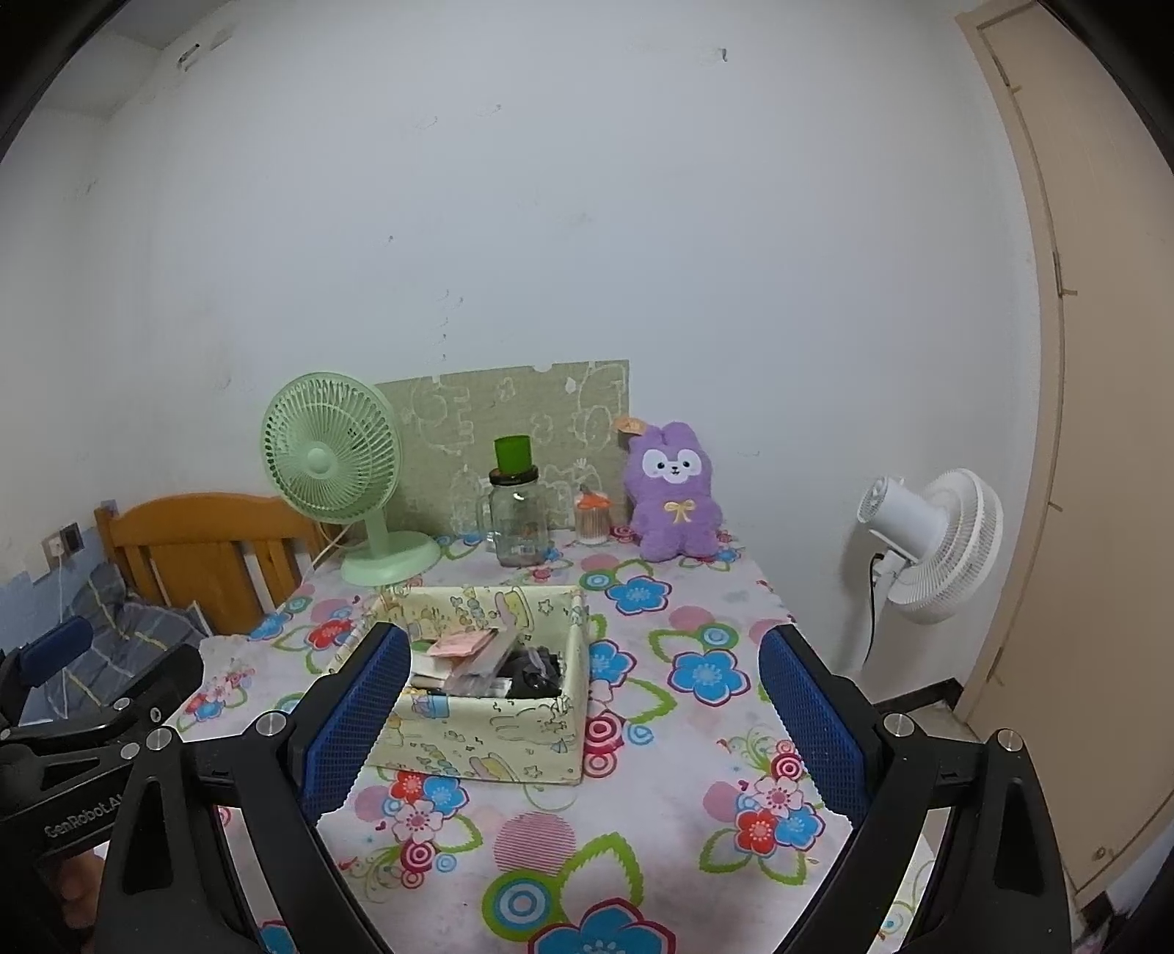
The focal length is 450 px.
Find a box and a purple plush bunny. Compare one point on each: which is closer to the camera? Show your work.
Box: pixel (495, 740), depth ≈ 28.3 cm
Purple plush bunny: pixel (666, 478), depth ≈ 66.1 cm
Compare the depths: 28.3 < 66.1
Closer to the camera: box
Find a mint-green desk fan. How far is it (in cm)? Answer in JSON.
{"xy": [328, 435], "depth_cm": 51.1}
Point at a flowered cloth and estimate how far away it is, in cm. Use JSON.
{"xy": [695, 836], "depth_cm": 24.7}
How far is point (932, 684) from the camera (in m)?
1.005
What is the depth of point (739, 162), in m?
0.584
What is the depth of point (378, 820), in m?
0.259
